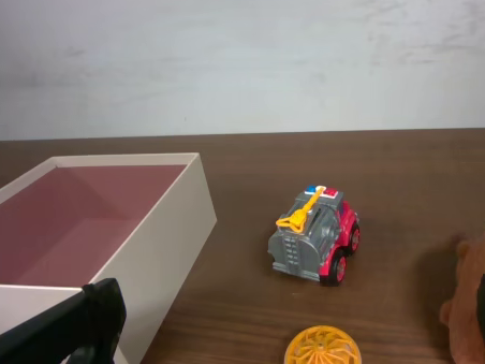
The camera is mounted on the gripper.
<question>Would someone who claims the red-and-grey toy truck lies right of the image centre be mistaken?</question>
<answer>no</answer>
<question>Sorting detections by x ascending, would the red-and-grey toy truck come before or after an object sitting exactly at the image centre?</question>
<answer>after</answer>
